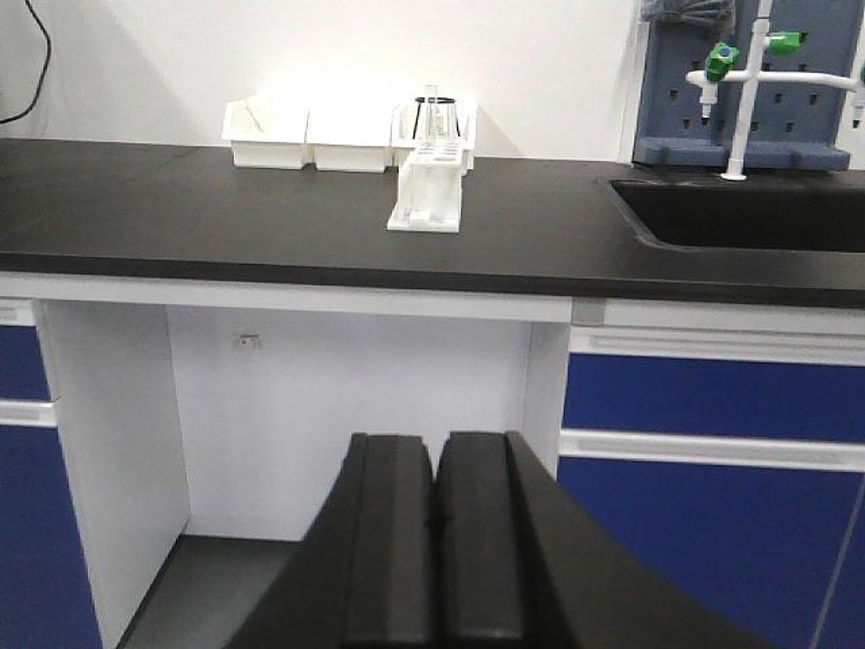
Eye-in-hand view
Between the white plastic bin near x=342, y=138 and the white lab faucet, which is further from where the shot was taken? white plastic bin
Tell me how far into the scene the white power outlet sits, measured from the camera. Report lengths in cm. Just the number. 122.1
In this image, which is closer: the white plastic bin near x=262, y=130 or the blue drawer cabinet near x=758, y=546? blue drawer cabinet
